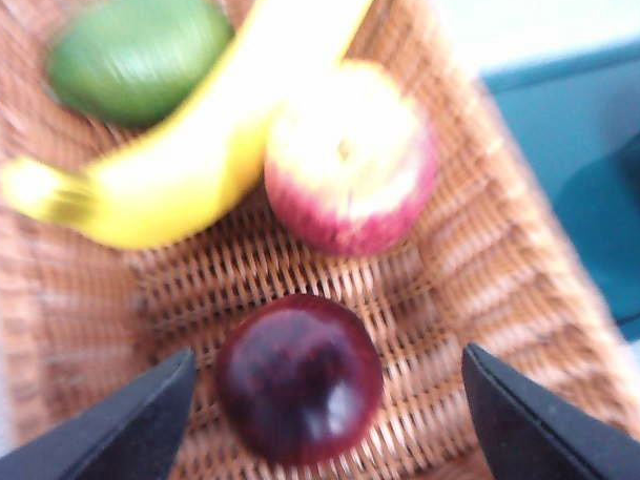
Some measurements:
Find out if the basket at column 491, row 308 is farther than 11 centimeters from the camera yes
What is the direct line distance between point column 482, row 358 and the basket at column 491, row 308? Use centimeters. 9.2
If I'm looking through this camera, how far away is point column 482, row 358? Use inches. 4.3
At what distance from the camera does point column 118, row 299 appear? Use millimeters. 202
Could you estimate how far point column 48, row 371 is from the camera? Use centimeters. 15.5
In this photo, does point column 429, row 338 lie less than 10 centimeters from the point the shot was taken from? no
